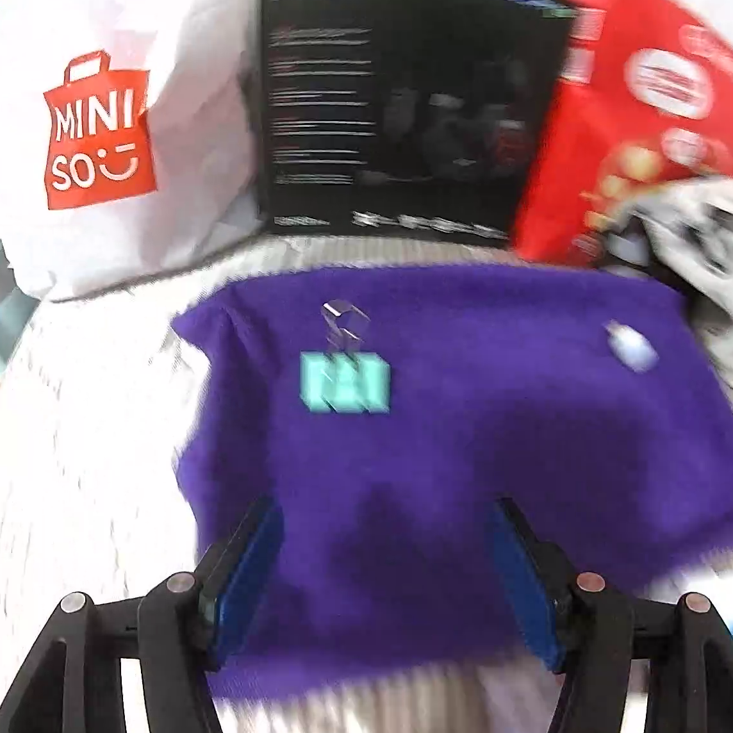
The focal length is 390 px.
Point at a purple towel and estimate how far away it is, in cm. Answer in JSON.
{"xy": [514, 399], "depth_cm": 22.5}
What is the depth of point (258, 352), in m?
0.211
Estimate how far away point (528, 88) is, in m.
0.196
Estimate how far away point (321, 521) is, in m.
0.178
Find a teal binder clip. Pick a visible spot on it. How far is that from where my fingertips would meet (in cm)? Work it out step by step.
Where the fingertips would meet: at (385, 505), depth ≈ 13.1 cm
Teal binder clip: at (343, 378), depth ≈ 20.4 cm
Ahead = object depth - fingertip depth = 20.4 - 13.1 = 7.3 cm
Right of the fingertips ≈ -2.2 cm
Down from the fingertips ≈ -4.7 cm
Straight-line distance = √(ahead² + right² + down²) = √(7.3² + (-2.2)² + (-4.7)²) = 9.0 cm
